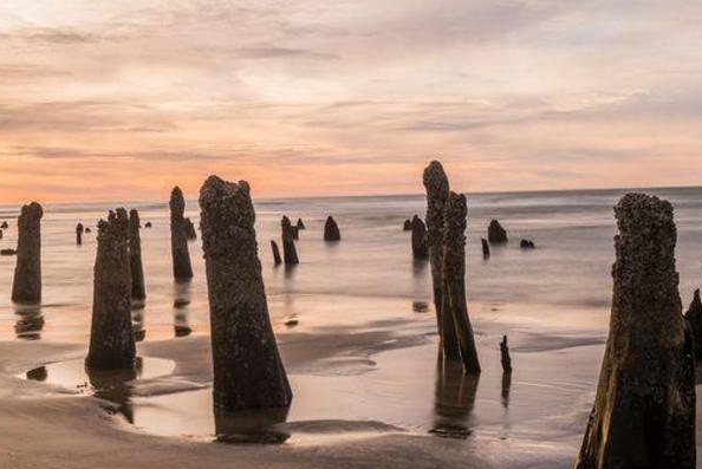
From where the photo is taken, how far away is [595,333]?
62.0 feet

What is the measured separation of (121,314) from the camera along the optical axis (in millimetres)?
13916

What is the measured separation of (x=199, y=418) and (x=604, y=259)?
34666mm

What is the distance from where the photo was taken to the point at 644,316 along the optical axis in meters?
7.42

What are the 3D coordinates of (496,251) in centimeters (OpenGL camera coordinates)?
(764, -88, -4897)

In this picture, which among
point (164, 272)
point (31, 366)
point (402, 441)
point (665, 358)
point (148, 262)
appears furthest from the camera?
point (148, 262)

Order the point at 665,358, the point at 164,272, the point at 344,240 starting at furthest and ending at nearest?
the point at 344,240, the point at 164,272, the point at 665,358

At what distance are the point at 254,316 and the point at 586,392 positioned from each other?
477 cm

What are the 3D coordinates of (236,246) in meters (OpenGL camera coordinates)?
(-1.39, -0.15, -11.16)

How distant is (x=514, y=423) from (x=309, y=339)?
7.37 meters

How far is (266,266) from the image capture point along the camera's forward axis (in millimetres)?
41969

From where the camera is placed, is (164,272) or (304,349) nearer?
(304,349)

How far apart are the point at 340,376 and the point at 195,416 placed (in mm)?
3404

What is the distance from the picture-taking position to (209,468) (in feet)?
25.7

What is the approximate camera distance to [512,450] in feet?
30.9

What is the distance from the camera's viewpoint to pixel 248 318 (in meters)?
11.1

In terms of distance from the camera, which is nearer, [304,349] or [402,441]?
[402,441]

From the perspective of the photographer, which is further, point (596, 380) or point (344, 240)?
point (344, 240)

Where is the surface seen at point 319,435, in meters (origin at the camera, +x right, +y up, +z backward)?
(-0.34, -2.14, -9.79)

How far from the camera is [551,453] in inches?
367

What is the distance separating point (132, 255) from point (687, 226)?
60945 millimetres

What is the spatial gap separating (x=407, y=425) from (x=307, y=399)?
1781 millimetres

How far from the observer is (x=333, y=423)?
1035 centimetres
